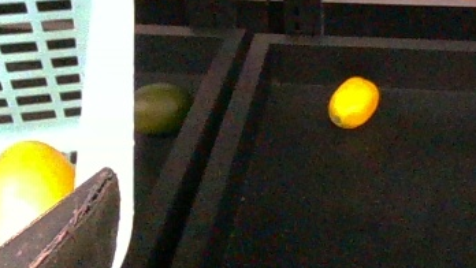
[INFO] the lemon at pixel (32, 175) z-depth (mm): 302
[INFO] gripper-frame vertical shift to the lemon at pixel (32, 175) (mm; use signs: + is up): -133
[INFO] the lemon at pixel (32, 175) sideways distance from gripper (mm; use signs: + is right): -157
